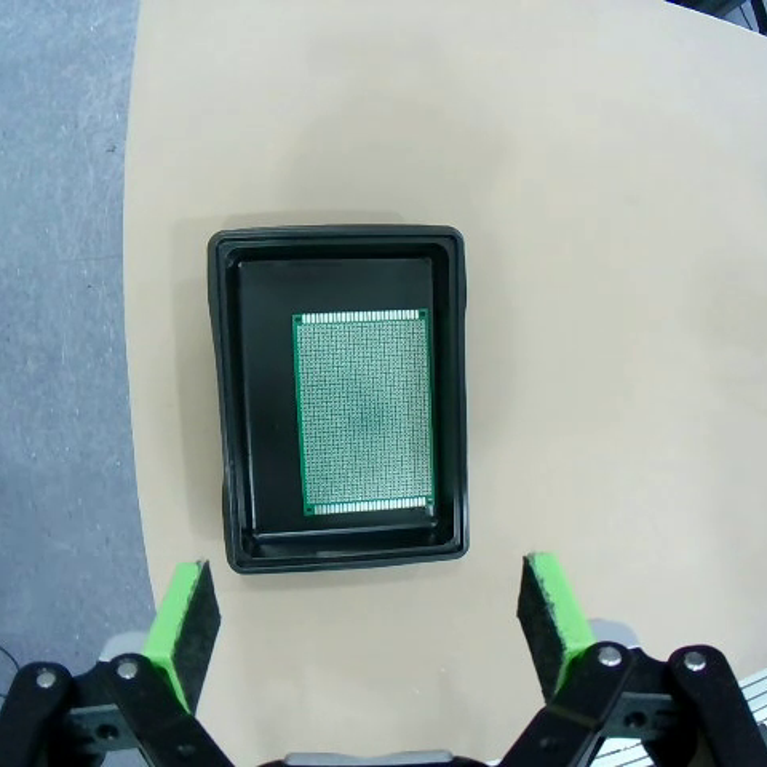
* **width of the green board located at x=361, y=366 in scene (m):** 0.079
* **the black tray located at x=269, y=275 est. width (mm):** 134
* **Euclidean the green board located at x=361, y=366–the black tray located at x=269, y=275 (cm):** 7.6
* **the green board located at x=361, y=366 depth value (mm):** 336
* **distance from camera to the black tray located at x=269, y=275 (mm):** 324
